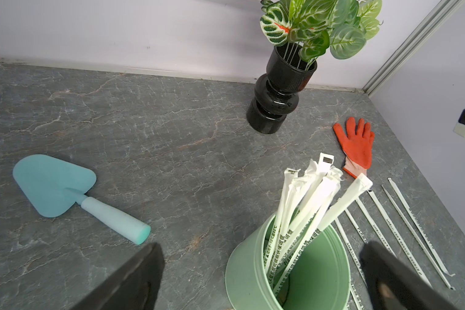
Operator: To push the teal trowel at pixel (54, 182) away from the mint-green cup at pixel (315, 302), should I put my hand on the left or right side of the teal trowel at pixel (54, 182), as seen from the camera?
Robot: Right
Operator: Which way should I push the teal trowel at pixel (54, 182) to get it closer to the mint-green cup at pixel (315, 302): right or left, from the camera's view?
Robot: Right
